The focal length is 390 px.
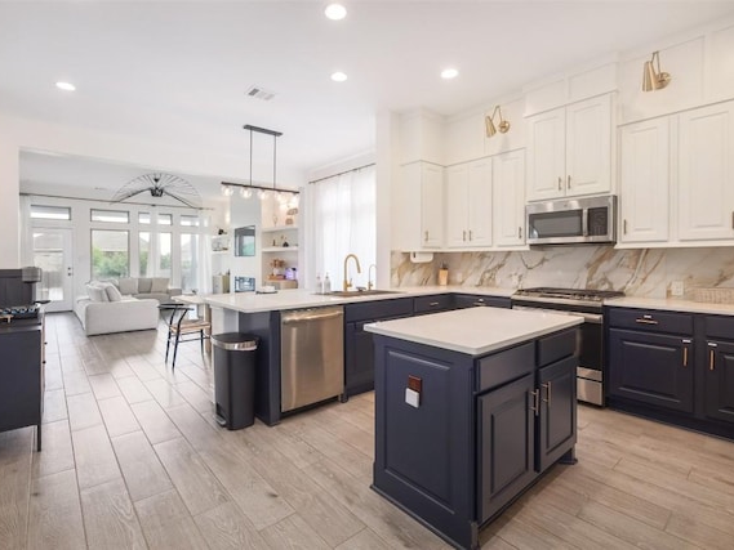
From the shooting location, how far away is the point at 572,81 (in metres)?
3.46

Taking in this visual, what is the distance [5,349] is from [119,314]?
4.44 meters

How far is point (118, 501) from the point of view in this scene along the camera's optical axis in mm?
1928

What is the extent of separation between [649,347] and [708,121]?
67.1 inches

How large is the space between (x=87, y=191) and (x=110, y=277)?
2.12m

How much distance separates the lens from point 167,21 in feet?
8.81

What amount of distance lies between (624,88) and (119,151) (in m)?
5.60

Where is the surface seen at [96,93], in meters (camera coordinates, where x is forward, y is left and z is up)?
(3.77, 2.68, 1.80)

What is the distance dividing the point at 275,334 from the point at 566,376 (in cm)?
189

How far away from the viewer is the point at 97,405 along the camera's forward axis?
321 centimetres

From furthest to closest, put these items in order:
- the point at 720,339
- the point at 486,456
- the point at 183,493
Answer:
the point at 720,339 > the point at 183,493 > the point at 486,456

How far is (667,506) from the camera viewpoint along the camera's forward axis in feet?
6.35

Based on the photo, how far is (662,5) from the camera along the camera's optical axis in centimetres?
267

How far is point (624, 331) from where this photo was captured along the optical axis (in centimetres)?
300

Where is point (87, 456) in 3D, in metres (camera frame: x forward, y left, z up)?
(2.37, 1.74, -1.13)

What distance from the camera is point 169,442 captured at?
2554mm

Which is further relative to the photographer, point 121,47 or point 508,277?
point 508,277

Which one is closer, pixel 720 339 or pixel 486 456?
pixel 486 456

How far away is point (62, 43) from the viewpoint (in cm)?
292

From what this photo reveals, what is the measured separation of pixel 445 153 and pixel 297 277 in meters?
3.69

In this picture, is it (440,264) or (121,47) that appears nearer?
(121,47)

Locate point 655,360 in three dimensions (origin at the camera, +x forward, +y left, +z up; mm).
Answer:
(2871, -2092, -618)

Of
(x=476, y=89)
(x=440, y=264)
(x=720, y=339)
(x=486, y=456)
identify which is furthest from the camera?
(x=440, y=264)
